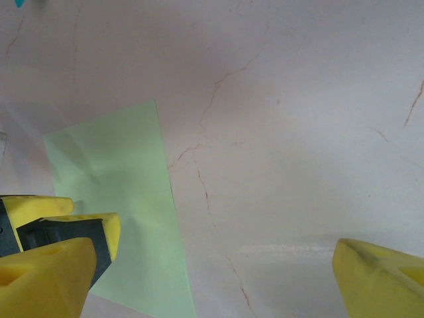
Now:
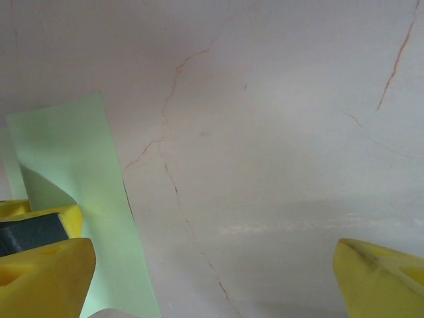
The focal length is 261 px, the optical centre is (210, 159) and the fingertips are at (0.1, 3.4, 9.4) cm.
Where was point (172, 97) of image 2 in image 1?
[210, 109]
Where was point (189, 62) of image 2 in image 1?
[227, 78]
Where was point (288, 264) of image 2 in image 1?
[311, 273]
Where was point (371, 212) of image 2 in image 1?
[397, 225]
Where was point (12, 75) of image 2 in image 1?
[71, 86]
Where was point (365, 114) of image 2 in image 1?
[392, 131]
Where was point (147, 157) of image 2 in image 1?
[182, 163]
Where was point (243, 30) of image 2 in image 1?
[279, 51]
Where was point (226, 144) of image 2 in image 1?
[257, 154]
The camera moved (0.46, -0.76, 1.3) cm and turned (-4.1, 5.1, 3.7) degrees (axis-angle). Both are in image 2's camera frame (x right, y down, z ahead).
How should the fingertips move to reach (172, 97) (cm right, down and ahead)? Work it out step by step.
Same point in image 1: (210, 109)
Lens distortion: small, but the shift is too small to rely on once the turn is undone
Depth: about 15.6 cm
Right of the camera = (x - centre x) * depth / focal length = (172 - 210) * 15.6 / 261 = -2.3 cm
Down from the camera = (y - centre y) * depth / focal length = (97 - 159) * 15.6 / 261 = -3.7 cm
Offset = (right, down, depth) - fingertips = (-2.3, -3.7, 15.6) - (0.1, 3.4, 9.4) = (-2.4, -7.1, 6.2) cm
If I closed now, would that point be between the fingertips? no
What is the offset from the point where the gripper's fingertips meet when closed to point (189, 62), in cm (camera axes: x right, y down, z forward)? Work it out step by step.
Same point in image 1: (227, 78)
Lens distortion: small
With the camera's turn undone = (227, 78) rotated by (4.1, -5.1, -3.7) degrees = (198, 57)
Parallax in x = 198 - 189 = 9 px, too small to triangulate
Depth: about 14.5 cm
Right of the camera = (x - centre x) * depth / focal length = (189 - 210) * 14.5 / 261 = -1.2 cm
Down from the camera = (y - centre y) * depth / focal length = (62 - 159) * 14.5 / 261 = -5.4 cm
Offset = (right, down, depth) - fingertips = (-1.2, -5.4, 14.5) - (0.1, 3.4, 9.4) = (-1.3, -8.8, 5.1) cm
If I closed now, would that point be between the fingertips? no
